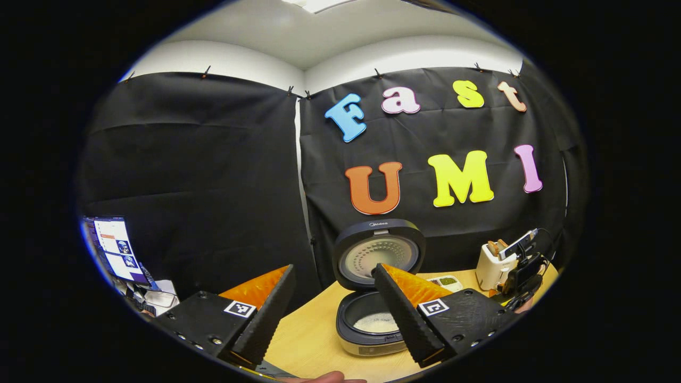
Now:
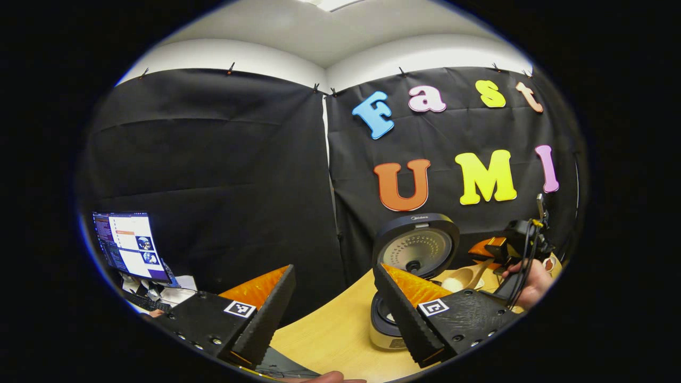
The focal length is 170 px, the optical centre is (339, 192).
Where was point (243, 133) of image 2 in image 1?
[215, 137]
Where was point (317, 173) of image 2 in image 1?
[288, 177]
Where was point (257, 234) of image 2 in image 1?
[229, 239]
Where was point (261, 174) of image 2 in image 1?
[231, 179]
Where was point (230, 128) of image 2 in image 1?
[202, 133]
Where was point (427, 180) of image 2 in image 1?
[399, 182]
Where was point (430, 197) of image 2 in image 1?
[402, 199]
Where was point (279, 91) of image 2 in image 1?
[252, 94]
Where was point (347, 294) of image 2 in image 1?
[320, 299]
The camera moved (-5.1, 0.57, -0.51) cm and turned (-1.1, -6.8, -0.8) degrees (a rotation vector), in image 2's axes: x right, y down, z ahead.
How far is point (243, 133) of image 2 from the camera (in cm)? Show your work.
Same point in image 1: (215, 137)
Lens distortion: too large to triangulate
Depth: about 67.0 cm
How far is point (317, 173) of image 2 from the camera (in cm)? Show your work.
Same point in image 1: (288, 177)
Lens distortion: small
With the camera's turn undone = (288, 177) rotated by (1.1, 6.8, 0.8) degrees = (309, 174)
Shift in x = 309 - 317 = -8 px, too small to triangulate
Depth: about 101.4 cm
